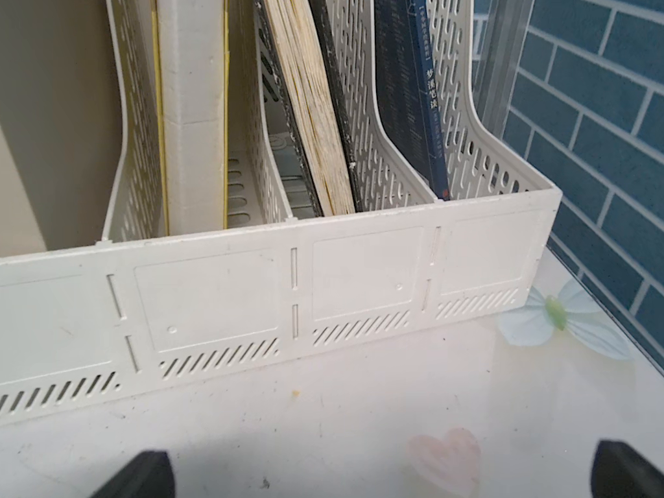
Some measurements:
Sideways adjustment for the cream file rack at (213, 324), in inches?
Left by 3.2 in

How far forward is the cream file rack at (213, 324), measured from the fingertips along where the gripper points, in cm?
11.4 cm

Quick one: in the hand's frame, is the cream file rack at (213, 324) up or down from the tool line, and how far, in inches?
Down by 2.4 in

